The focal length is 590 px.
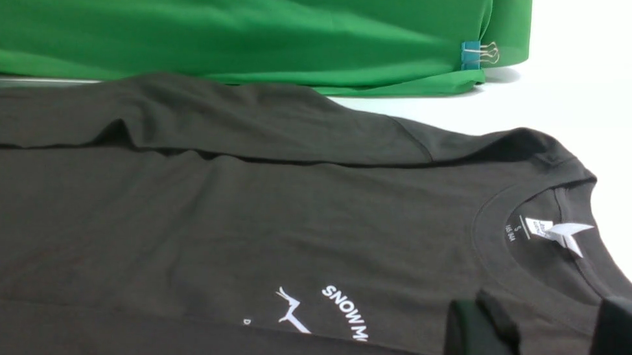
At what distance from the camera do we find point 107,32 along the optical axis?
68.2cm

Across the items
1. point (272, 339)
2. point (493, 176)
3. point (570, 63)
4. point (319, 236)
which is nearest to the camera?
point (272, 339)

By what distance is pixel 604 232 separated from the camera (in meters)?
0.435

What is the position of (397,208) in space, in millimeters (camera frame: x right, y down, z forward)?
(65, 25, 470)

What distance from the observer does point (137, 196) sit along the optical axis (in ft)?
1.596

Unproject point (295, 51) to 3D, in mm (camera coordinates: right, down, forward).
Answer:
(-24, -145, 681)

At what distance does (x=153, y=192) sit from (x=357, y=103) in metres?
0.262

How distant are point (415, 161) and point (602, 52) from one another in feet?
1.327

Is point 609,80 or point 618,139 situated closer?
point 618,139

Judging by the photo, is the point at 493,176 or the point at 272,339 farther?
the point at 493,176

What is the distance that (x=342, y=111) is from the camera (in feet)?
2.078

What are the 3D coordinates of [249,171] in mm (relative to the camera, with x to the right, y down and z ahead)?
(-59, -5, 523)

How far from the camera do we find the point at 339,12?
663 millimetres

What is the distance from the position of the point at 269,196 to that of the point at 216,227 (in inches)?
2.25

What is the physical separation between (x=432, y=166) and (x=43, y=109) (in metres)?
0.414

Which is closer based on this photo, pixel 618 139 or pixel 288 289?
pixel 288 289

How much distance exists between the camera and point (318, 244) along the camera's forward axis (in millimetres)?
431

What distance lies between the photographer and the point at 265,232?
44.3cm

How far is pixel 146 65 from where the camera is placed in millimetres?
702

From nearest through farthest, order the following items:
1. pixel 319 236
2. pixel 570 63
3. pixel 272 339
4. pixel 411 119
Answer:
pixel 272 339 < pixel 319 236 < pixel 411 119 < pixel 570 63

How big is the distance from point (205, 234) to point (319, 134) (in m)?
0.191

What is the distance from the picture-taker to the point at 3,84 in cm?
70.9

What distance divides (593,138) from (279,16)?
0.353 m
